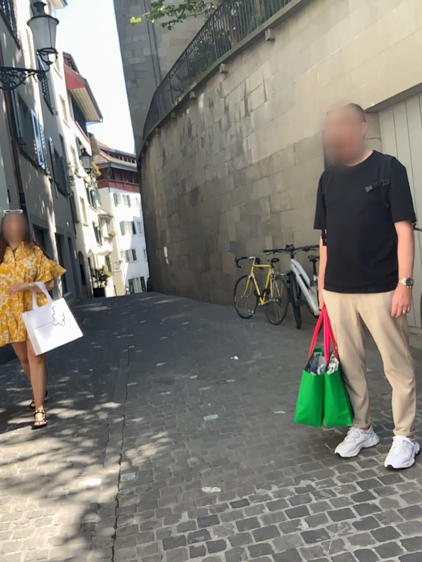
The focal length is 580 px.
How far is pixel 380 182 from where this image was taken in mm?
2873

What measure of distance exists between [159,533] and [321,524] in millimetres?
733

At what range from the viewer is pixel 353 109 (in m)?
3.02

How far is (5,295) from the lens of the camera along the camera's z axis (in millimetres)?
4669

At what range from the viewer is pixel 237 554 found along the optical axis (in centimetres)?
235

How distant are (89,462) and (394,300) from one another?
82.8 inches

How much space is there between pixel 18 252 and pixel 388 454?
3.24 meters

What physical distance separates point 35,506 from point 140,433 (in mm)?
1151

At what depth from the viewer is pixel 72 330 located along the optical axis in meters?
4.94

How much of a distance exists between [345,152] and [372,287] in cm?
71

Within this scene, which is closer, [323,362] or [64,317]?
[323,362]

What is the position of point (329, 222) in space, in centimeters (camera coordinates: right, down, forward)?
(62, -31, 306)

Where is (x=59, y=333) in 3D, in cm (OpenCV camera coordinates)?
(-127, 44, 488)

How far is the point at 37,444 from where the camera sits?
4.05 meters

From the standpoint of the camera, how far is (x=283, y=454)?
10.9ft

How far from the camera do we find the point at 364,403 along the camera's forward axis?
322 cm

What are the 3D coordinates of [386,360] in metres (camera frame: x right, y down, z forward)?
(0.90, 0.41, 2.98)

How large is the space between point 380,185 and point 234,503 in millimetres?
1713

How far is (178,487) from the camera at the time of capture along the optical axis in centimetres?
308
